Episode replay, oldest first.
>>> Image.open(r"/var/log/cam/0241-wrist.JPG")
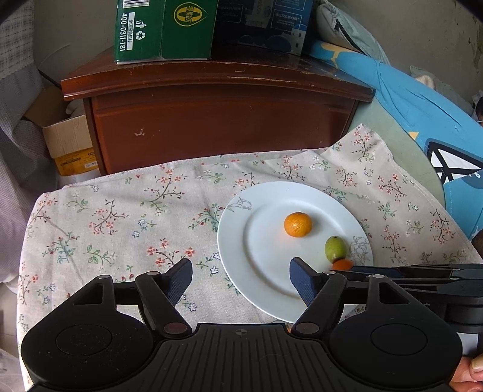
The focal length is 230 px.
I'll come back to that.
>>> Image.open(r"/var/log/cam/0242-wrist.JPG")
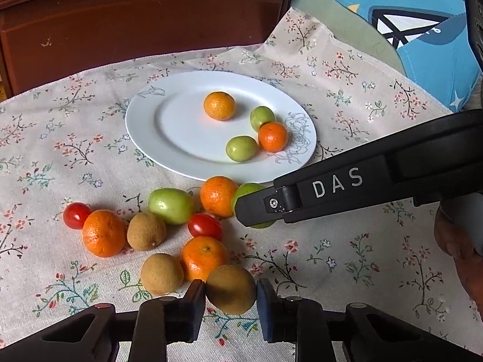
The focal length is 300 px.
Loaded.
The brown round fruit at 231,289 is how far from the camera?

About 140 mm.

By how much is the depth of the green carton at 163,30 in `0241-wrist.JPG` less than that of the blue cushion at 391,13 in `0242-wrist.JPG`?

99 mm.

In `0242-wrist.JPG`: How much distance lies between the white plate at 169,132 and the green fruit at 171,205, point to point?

About 108 mm.

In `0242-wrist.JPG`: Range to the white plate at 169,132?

About 284 mm.

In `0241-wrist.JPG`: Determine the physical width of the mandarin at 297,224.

About 35 mm.

